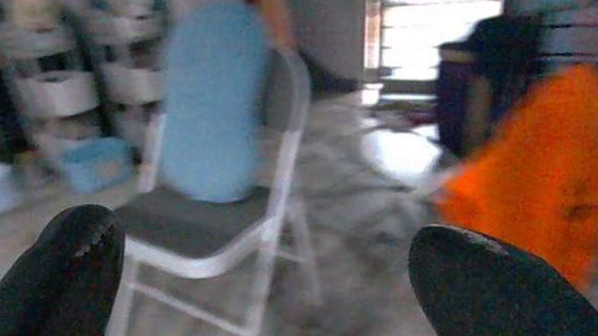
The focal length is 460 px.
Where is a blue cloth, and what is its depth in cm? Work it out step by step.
Location: (218, 55)
Endpoints: (204, 200), (223, 4)
Size in pixels = √((223 − 204)² + (200 − 4)²) = 197 px
Physical size ≈ 40.2 cm
Depth = focal length × physical size ÷ size in pixels = 460 × 40.2 ÷ 197 = 93.9 cm
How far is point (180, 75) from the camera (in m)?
0.957
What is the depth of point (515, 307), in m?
0.070
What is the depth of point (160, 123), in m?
1.006
